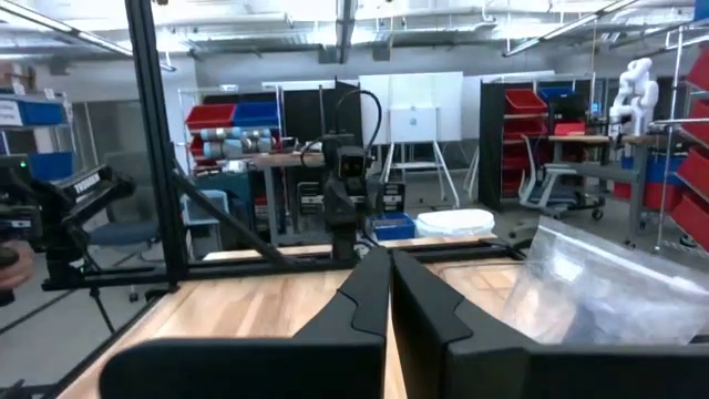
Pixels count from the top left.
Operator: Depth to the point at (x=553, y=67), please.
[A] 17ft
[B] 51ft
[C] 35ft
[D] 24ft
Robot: [A] 17ft
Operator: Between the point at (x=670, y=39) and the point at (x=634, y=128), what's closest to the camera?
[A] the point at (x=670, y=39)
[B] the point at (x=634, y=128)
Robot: [B] the point at (x=634, y=128)
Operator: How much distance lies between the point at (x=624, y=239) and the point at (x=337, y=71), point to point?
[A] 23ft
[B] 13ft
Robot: [B] 13ft
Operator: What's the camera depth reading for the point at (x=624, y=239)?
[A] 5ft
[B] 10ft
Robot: [B] 10ft
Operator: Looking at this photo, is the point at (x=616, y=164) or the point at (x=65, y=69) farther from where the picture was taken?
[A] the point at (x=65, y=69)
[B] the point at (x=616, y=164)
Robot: [A] the point at (x=65, y=69)
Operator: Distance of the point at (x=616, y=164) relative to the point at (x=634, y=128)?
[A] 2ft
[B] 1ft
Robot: [A] 2ft
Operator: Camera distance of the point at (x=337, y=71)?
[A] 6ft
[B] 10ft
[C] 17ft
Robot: [C] 17ft
